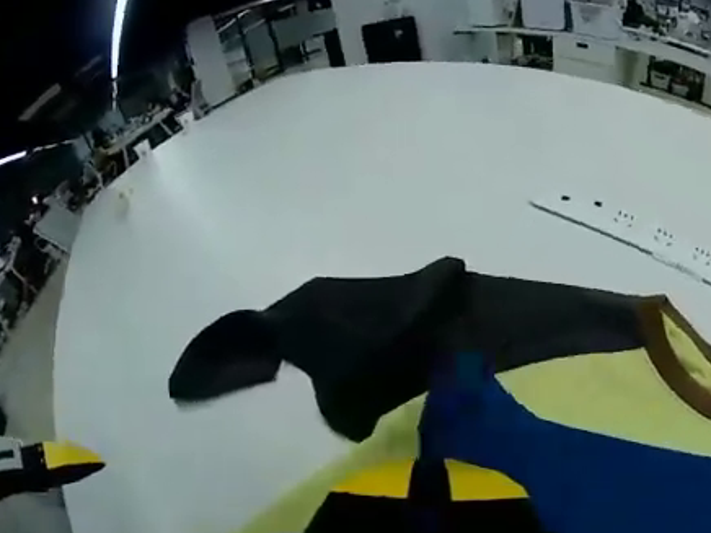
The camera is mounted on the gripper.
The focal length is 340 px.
Query: Is the spot at pixel (196, 230) nearer to the camera than the brown collar at (706, 378), or the other way round?
Result: Out of the brown collar at (706, 378) and the spot at pixel (196, 230), closest to the camera is the brown collar at (706, 378).
Query: Which is closer to where the photo was taken from, the grey sleeve at (372, 341) or the spot at pixel (175, 359)?
Result: The grey sleeve at (372, 341) and the spot at pixel (175, 359) differ in depth, and the closer of them is the grey sleeve at (372, 341).
Query: How far does the white power strip at (666, 250) sit from the grey sleeve at (372, 341) in centimeters? No need to be exact.
Result: Between the grey sleeve at (372, 341) and the white power strip at (666, 250), the distance is 26 centimetres.
Query: Depth of the white power strip at (666, 250) from the viewer in centimeters? No need to be exact.
Result: Relative to the camera, the white power strip at (666, 250) sits at a depth of 21 centimetres.
Query: What's the z-distance of the spot at pixel (498, 357) from the camera in centimeters? No need to be exact.
Result: The range from the camera to the spot at pixel (498, 357) is 19 centimetres.
